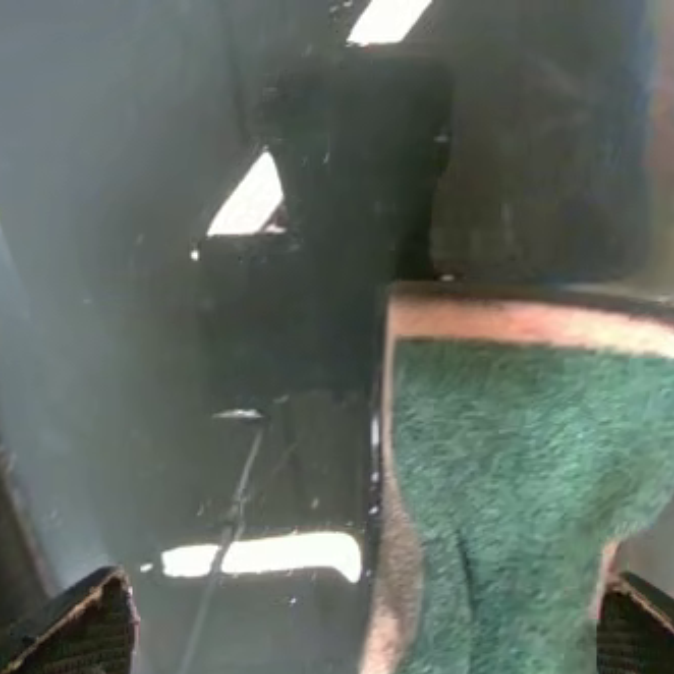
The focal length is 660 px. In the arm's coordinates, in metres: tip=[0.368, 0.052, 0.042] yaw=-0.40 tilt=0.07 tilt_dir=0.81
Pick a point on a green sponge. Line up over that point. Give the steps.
Green sponge: pixel (532, 510)
Where the gripper would land: (357, 455)
Gap right in the picture ≈ 0.028 m
Gap up in the picture ≈ 0.005 m, after correcting for the viewing angle (in raw pixels, the point is below the landing spot)
Picture right, in the arm's axes = (cos(yaw), sin(yaw)) = (cos(-0.40), sin(-0.40)) = (0.921, -0.389)
Picture up, in the arm's axes = (-sin(yaw), cos(yaw)) = (0.389, 0.921)
Move = gap right × picture right + gap up × picture up = 0.028 × (0.921, -0.389) + 0.005 × (0.389, 0.921) = (0.028, -0.006) m
Goal = tip + move = (0.368, 0.052) + (0.028, -0.006) = (0.396, 0.046) m
Distance to move = √(0.028² + (-0.006)²) = 0.029 m
Lined up before the move (within 0.02 m)? 0.029 ≥ 0.02, so no
